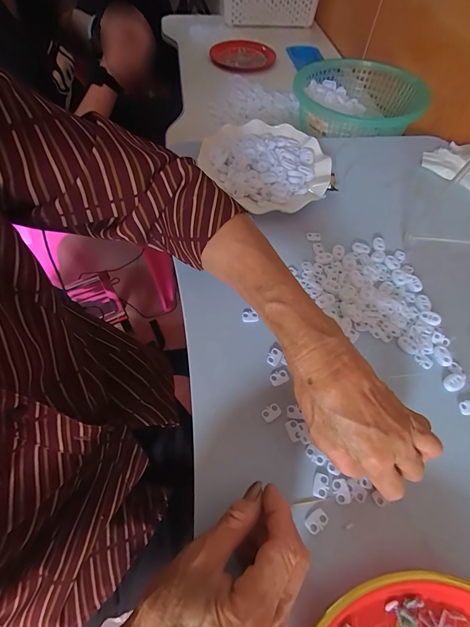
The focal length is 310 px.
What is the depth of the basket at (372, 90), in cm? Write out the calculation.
Endpoints: (293, 93), (430, 93)
Physical size ≈ 26.6 cm
Size in the image = 430 - 293 = 137 px
Depth = focal length * physical size / size in the image = 310 * 26.6 / 137 = 60.2 cm
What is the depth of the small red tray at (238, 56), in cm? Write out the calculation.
Endpoints: (209, 56), (276, 56)
Physical size ≈ 17.9 cm
Size in the image = 276 - 209 = 67 px
Depth = focal length * physical size / size in the image = 310 * 17.9 / 67 = 82.8 cm
